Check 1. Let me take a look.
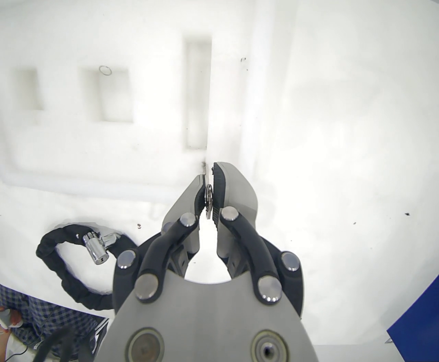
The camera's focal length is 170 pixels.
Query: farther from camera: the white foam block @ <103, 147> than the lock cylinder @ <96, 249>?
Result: Nope
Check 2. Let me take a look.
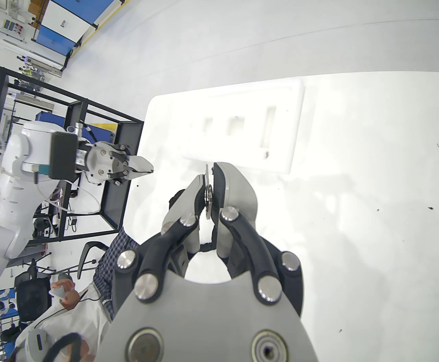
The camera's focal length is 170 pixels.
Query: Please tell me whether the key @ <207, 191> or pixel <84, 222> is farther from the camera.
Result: Pixel <84, 222>
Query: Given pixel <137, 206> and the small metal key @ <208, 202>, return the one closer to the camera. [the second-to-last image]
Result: The small metal key @ <208, 202>
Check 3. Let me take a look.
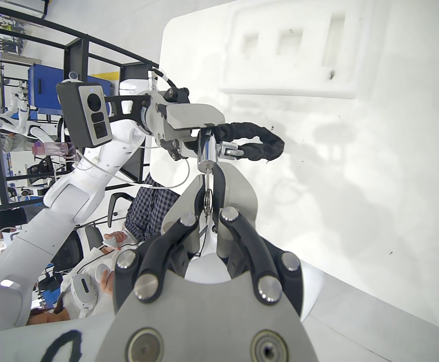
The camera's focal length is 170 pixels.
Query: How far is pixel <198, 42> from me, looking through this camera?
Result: ~46.3 centimeters
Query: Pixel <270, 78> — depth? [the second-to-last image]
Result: ~98.0 centimeters
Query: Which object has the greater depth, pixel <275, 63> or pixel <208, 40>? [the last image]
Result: Pixel <208, 40>
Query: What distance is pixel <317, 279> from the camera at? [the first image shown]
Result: ~26.5 centimeters
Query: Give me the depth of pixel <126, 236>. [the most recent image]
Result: ~84.0 centimeters
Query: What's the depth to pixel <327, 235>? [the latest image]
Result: ~36.0 centimeters
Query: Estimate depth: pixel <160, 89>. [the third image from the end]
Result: ~14.3 centimeters
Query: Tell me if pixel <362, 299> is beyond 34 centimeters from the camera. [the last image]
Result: Yep
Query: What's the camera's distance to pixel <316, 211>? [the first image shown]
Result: ~21.4 centimeters
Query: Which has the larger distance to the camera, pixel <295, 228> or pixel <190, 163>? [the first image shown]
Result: Pixel <295, 228>
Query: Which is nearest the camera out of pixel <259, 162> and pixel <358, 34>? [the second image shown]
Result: Pixel <259, 162>
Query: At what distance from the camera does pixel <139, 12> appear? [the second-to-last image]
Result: ~205.1 centimeters
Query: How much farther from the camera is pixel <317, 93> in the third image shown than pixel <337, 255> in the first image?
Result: 7.3 centimeters
